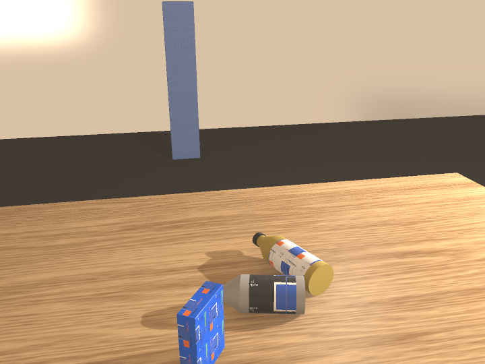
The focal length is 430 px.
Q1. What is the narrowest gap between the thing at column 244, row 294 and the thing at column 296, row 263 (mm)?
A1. 7mm

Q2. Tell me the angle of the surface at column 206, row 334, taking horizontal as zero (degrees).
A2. 90 deg

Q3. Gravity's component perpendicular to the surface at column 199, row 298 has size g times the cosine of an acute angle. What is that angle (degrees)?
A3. 0 deg

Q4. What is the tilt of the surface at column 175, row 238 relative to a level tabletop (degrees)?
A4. 0 deg

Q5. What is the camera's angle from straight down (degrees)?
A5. 69 deg

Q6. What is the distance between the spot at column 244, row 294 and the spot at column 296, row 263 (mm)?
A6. 136mm

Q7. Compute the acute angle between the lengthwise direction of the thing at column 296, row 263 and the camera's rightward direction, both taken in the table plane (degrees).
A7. 56 deg

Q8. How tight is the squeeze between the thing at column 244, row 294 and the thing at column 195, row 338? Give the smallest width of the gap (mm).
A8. 69mm

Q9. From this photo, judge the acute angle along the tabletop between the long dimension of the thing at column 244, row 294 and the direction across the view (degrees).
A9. 3 deg

